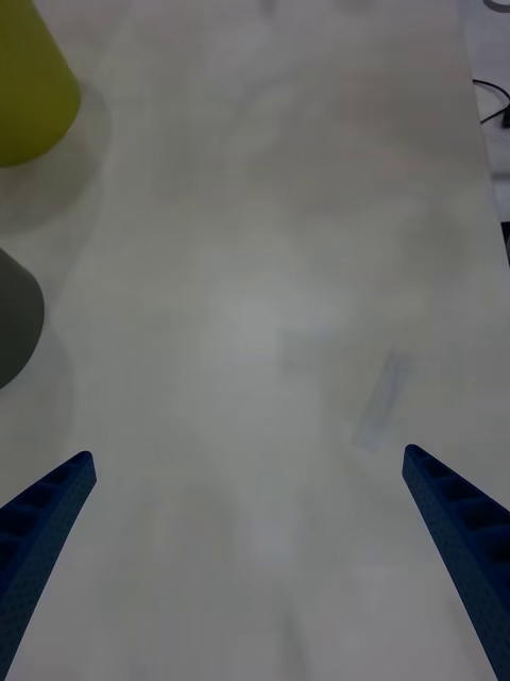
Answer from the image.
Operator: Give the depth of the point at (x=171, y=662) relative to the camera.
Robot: 12.0 in.
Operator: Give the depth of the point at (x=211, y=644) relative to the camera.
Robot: 11.9 in.
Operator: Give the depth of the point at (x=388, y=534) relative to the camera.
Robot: 12.0 in.
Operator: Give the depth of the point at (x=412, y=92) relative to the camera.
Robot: 16.7 in.
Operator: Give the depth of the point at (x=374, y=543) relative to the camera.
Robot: 12.0 in.
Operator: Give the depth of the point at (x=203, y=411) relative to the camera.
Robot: 14.4 in.
